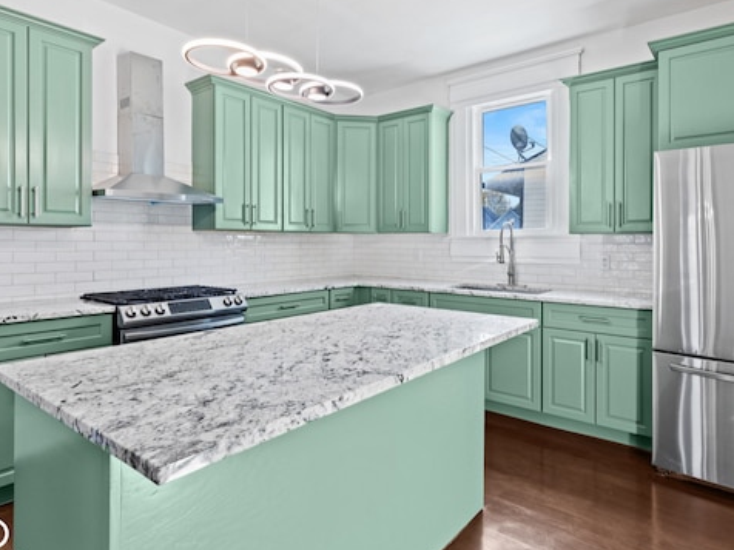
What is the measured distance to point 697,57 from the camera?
8.29 ft

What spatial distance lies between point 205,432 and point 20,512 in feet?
2.24

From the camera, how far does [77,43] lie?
9.31ft

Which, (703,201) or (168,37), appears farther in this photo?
(168,37)

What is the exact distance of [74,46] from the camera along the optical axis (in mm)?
2824

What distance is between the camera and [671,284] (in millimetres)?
2489

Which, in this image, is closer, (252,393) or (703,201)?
(252,393)

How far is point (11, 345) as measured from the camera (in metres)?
2.45

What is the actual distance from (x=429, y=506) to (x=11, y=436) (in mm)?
2059

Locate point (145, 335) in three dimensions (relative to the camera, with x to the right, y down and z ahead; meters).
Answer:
(-1.21, 0.33, 2.79)

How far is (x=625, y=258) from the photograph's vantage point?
3.32m

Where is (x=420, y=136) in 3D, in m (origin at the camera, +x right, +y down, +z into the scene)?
(0.48, -1.22, 4.19)

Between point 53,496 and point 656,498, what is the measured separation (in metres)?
2.41

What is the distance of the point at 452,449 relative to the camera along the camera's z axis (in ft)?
6.15

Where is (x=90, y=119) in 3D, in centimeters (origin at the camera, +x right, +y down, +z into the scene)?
(-160, -91, 291)

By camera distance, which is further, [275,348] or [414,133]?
[414,133]

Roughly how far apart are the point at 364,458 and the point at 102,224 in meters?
2.72

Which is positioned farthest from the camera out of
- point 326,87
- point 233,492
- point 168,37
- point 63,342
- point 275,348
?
point 168,37

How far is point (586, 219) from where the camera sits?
10.7ft

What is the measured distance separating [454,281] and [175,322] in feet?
7.72

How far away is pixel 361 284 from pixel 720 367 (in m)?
2.63

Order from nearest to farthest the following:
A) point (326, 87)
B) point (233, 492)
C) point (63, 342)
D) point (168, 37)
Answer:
point (233, 492) → point (326, 87) → point (63, 342) → point (168, 37)

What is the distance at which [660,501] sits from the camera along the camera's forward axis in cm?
198
